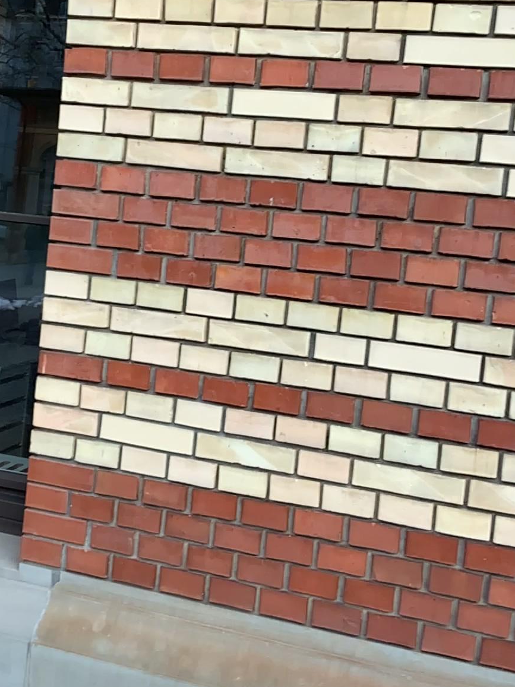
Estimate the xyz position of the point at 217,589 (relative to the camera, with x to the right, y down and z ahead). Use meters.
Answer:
(-0.10, 0.60, 2.38)

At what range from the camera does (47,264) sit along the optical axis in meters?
2.40

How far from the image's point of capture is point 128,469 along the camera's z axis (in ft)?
7.89

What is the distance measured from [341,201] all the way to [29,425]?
100 centimetres

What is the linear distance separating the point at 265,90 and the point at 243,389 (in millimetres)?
716

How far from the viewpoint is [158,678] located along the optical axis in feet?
7.69

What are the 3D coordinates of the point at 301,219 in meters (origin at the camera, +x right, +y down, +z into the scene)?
(0.10, -0.29, 2.22)

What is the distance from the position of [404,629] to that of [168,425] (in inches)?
28.7

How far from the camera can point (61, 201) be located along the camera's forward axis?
7.79 ft

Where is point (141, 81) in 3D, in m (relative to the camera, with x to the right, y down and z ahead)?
(-0.29, -0.64, 2.28)

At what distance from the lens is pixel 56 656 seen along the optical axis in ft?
7.90

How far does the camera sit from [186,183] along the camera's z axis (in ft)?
7.49

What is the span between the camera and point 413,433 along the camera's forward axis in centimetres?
222

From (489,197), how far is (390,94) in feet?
1.05

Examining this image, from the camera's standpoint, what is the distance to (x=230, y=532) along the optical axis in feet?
7.72

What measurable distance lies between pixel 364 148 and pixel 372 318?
1.29ft

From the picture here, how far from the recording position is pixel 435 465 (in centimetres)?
221

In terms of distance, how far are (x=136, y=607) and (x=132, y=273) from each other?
32.8 inches
